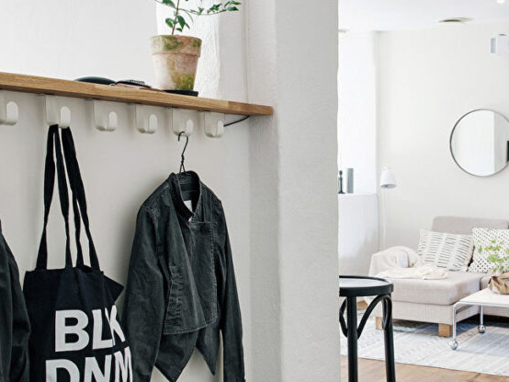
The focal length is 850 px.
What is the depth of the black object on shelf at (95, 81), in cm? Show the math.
Edge pixels: (75, 80), (115, 84)
True span ~ 10.0 cm
Span in pixels = sqrt((115 - 75)**2 + (84 - 80)**2) = 40 px
Distance = focal length * true span / span in pixels = 850 * 10.0 / 40 = 212.5 cm
